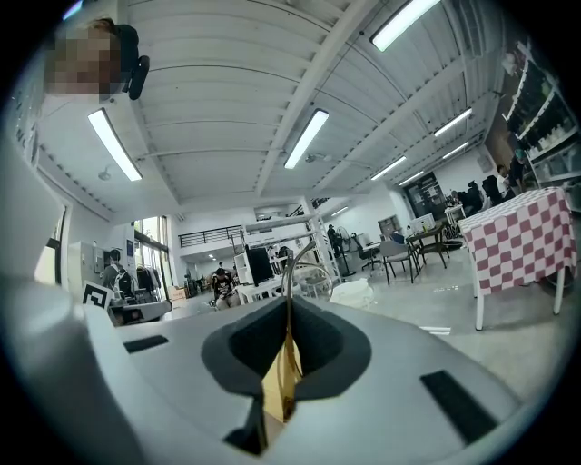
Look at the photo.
Question: Compare the depth of pixel column 201, row 272 and pixel column 334, row 273. Which is farther?
Answer: As for pixel column 201, row 272 and pixel column 334, row 273, the farther away is pixel column 201, row 272.

Question: is the camera less than 5 feet away from pixel column 218, row 164
Answer: no

Question: pixel column 379, row 262 further than 6 feet from cam
Answer: yes

